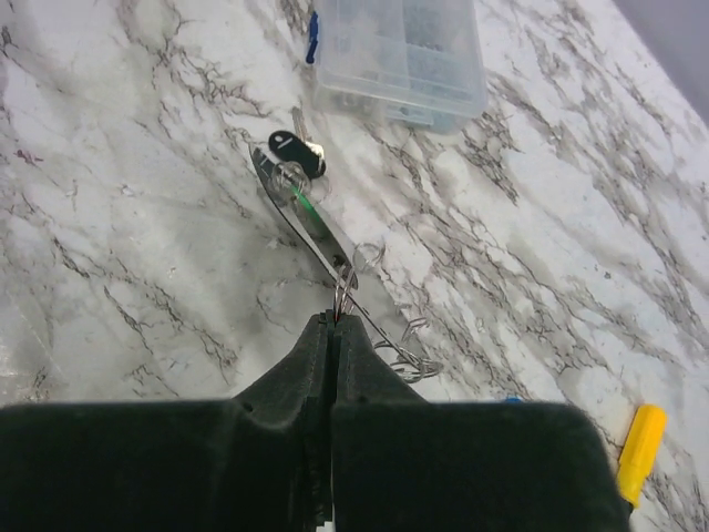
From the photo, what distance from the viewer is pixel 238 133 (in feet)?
1.004

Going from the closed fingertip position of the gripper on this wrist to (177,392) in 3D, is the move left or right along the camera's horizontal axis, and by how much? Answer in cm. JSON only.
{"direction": "left", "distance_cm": 9.6}

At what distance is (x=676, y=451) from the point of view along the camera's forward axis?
342 millimetres

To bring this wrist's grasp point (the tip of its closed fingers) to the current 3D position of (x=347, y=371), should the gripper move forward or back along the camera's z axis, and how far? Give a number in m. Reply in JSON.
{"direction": "back", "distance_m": 0.057}

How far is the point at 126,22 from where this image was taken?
305mm

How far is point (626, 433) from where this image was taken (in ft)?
1.086

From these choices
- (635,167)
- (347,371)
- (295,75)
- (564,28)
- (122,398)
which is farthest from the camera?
(564,28)

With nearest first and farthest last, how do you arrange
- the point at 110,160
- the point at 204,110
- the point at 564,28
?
the point at 110,160 < the point at 204,110 < the point at 564,28

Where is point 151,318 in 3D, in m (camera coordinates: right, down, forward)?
(-0.120, 0.029, 0.251)

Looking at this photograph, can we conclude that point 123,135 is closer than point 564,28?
Yes

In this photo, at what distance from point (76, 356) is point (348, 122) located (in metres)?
0.241

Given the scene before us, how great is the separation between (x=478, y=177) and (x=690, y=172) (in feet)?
0.922

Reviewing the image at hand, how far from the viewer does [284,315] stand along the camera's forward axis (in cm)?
27.6

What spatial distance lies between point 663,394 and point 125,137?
17.79 inches

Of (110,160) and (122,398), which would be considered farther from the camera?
(110,160)

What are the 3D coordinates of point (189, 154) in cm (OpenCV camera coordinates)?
(-11.2, -7.7, 28.9)

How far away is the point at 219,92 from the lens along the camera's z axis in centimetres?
31.1

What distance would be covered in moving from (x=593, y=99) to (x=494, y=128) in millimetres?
146

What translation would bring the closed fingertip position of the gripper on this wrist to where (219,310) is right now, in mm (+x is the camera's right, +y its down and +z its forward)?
(-78, 6, 116)

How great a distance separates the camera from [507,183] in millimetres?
373

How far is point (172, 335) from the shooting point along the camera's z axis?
25.2cm

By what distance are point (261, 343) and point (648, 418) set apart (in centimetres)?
29.5

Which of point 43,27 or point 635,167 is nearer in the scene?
point 43,27

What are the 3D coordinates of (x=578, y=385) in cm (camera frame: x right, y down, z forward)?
(17.0, 8.9, 33.1)

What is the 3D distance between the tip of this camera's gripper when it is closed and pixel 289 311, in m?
0.135

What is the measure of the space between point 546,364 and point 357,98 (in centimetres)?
25.0

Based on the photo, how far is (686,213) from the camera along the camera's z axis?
440 mm
